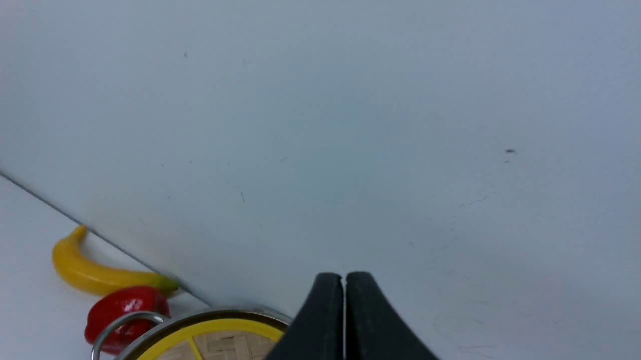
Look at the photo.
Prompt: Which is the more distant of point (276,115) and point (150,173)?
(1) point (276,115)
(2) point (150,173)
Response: (2) point (150,173)

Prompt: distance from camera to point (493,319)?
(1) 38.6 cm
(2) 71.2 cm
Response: (1) 38.6 cm

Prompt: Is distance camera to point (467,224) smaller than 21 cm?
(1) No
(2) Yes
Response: (1) No

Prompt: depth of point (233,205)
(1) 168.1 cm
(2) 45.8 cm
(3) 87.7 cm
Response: (2) 45.8 cm

